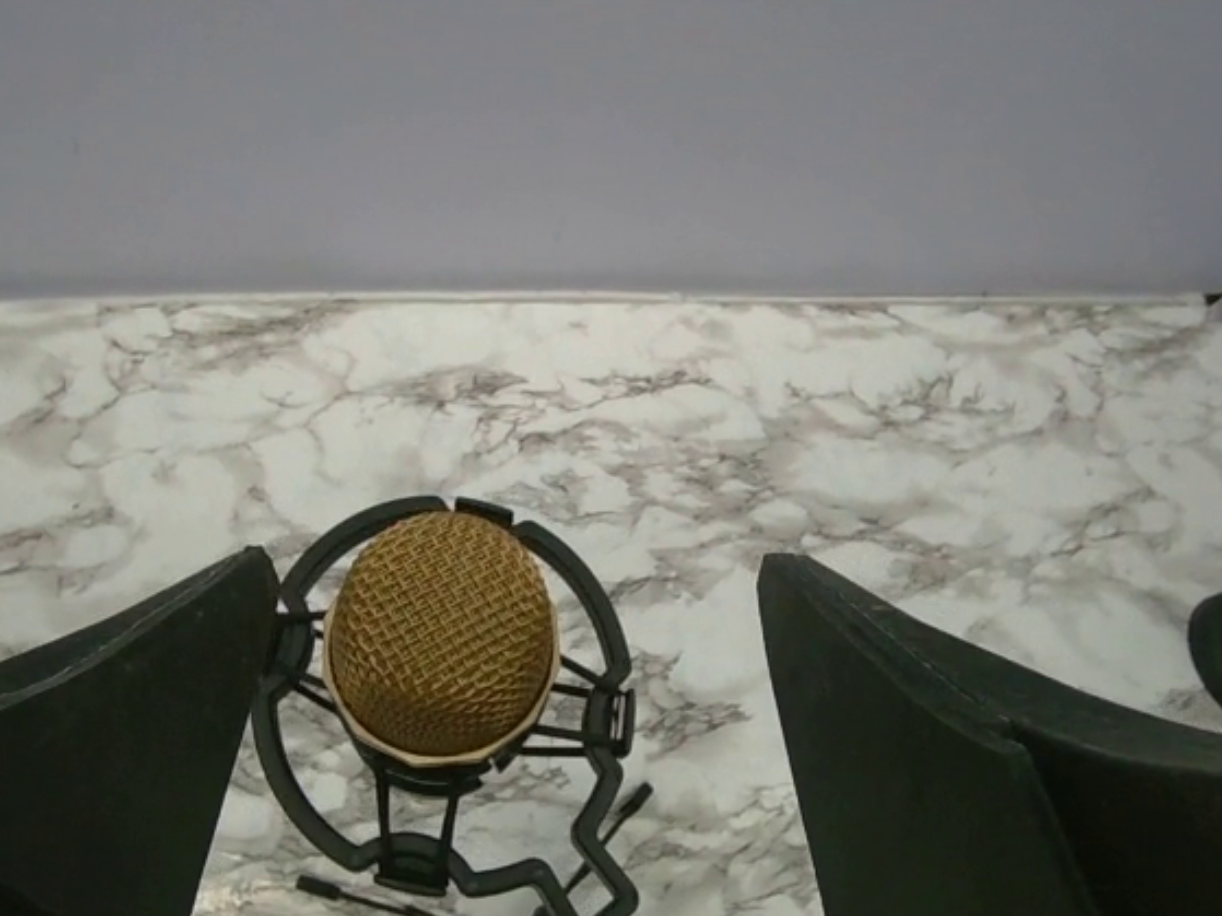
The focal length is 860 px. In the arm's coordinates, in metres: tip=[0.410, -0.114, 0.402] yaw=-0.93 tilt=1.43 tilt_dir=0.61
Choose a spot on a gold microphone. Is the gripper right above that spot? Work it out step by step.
Gold microphone: pixel (444, 621)
Where the gripper would land: (509, 616)
Offset right in the image: about -0.013 m
Offset up in the image: about -0.002 m
Image right, in the arm's axes = (cos(yaw), sin(yaw)) = (cos(-0.93), sin(-0.93)) = (0.598, -0.802)
Image up, in the arm's axes = (-sin(yaw), cos(yaw)) = (0.802, 0.598)
Move = offset right * image right + offset up * image up = -0.013 * (0.598, -0.802) + (-0.002) * (0.802, 0.598) = (-0.009, 0.009) m
New position = tip + move = (0.410, -0.114) + (-0.009, 0.009) = (0.401, -0.105) m
Length of the move = sqrt((-0.009)^2 + 0.009^2) = 0.013 m
Lined up (within 0.02 m)? 0.013 < 0.02, so yes
